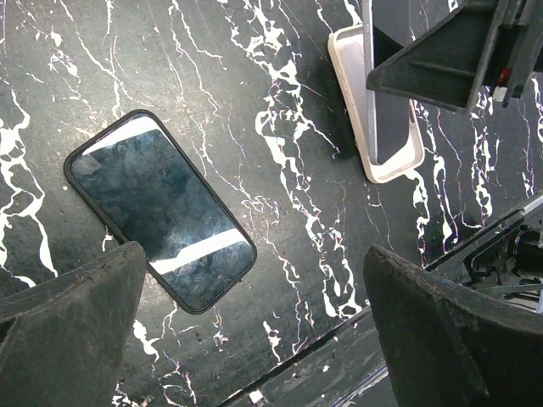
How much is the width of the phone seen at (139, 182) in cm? 7.2
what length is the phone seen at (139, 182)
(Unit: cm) 15.0
